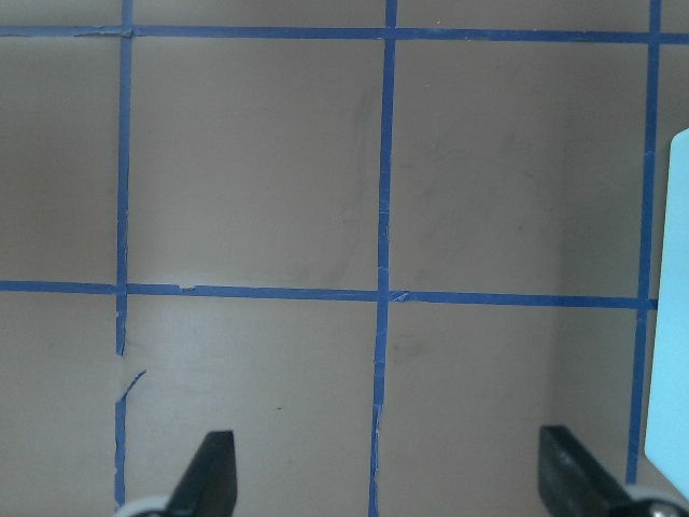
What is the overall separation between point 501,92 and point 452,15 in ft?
0.27

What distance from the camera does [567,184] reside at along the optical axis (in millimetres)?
454

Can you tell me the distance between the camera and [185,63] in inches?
18.01

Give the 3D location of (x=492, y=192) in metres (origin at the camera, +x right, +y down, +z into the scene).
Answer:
(0.130, -0.058, 0.456)

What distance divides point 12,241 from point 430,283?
39.6cm

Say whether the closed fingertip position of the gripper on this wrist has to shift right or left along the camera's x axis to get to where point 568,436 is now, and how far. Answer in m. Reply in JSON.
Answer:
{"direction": "right", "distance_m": 0.049}

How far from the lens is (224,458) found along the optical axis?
0.437 ft

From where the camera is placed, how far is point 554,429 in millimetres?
141

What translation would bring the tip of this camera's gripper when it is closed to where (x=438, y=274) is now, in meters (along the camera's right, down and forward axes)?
(0.070, -0.042, 0.302)

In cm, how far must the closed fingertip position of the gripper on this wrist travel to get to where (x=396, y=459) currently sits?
34.0

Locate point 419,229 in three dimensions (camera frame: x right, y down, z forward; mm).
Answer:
(63, -23, 460)

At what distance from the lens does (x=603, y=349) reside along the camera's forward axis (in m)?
0.46

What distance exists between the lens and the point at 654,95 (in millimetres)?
448

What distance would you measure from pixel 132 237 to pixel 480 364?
346mm

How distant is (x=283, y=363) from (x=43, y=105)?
0.33 metres

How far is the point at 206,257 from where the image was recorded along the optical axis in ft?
1.53

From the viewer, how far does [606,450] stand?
46.5cm

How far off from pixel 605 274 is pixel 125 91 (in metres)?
0.47

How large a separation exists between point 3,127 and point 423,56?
397mm

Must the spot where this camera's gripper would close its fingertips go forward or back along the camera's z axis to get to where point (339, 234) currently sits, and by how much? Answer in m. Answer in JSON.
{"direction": "forward", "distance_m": 0.302}

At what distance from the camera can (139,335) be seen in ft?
1.54

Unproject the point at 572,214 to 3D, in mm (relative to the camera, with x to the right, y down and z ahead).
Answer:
(202, -37, 455)
